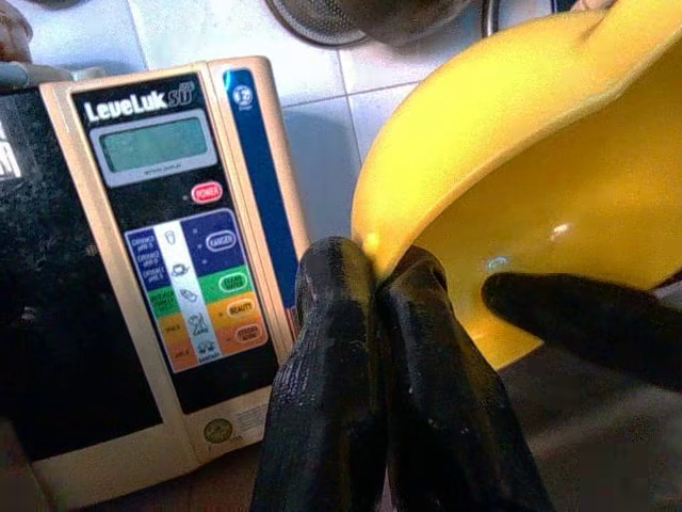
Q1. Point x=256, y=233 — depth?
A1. Approx. 28.7 centimeters.

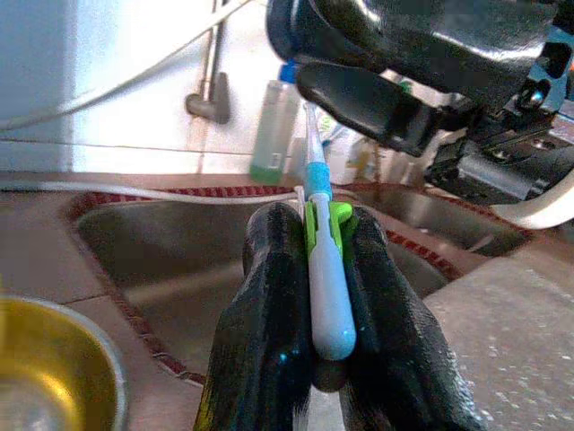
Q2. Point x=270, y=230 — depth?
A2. Approx. 8.2 centimeters.

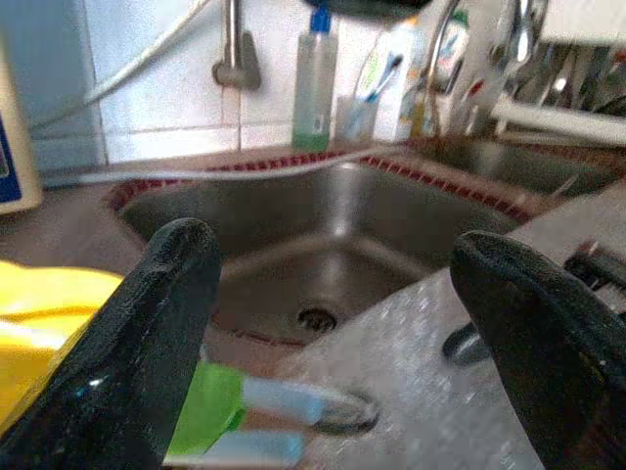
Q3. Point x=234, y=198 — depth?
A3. Approx. 50.2 centimeters.

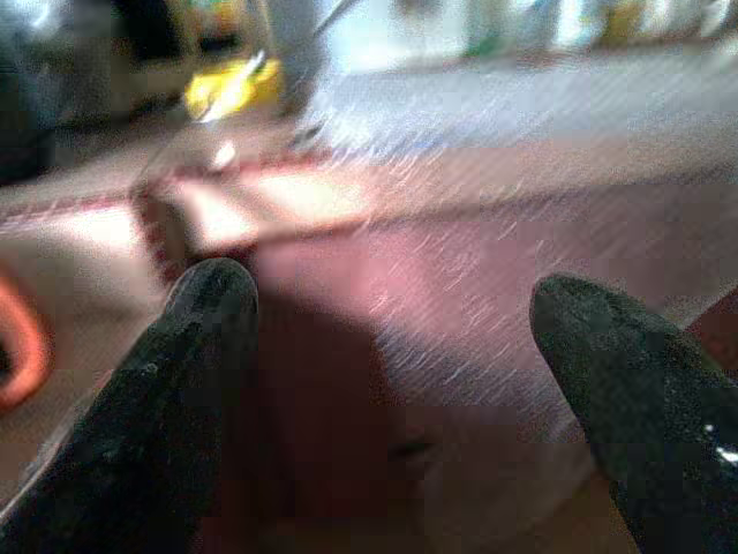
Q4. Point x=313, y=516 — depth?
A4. Approx. 80.5 centimeters.

